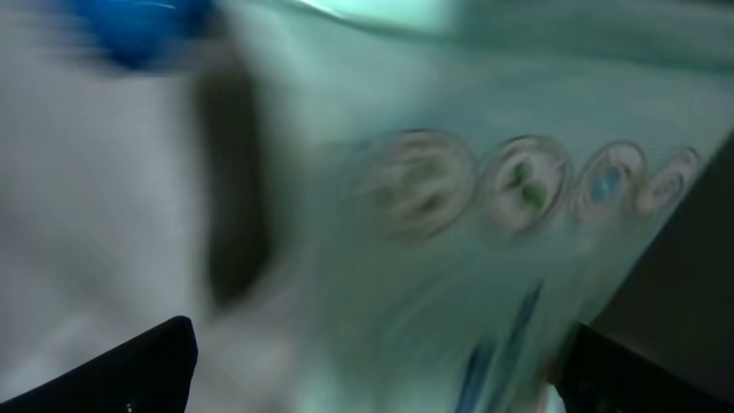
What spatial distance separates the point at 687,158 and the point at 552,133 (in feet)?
0.143

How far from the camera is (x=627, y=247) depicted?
12.7 cm

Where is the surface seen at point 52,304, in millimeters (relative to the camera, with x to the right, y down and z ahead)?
(-123, 38, 142)

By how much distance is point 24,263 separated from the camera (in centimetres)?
13.5

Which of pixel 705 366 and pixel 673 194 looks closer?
pixel 673 194

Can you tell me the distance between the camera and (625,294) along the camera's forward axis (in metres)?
0.134

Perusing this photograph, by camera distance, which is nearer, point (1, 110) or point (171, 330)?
point (171, 330)

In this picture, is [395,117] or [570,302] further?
[570,302]

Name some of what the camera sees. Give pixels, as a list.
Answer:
- pale package (460, 264)

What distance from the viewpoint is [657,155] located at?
11.4 cm

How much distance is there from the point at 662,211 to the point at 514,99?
6.5cm

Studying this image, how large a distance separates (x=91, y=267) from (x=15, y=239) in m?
0.026

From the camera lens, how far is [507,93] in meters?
0.107

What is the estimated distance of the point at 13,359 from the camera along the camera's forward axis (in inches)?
6.04

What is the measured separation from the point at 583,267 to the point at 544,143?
4.9cm

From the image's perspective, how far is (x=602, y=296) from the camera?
0.135 metres

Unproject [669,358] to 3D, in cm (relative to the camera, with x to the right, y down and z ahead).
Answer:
(11.8, 6.0, 14.6)

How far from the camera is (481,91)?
0.351ft
